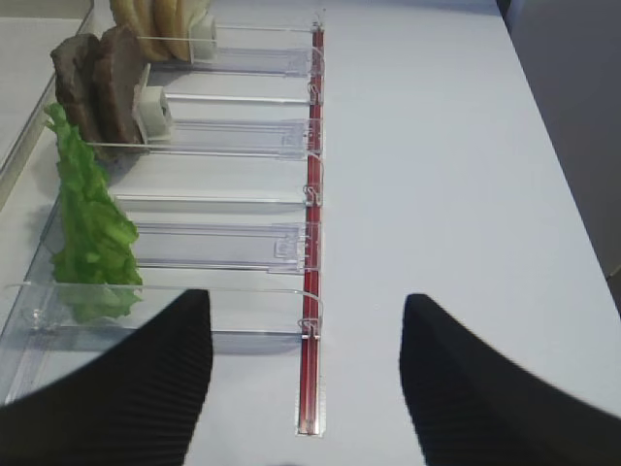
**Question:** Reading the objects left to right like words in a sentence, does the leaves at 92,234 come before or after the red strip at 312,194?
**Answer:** before

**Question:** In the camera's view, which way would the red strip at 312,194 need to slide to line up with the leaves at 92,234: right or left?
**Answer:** left

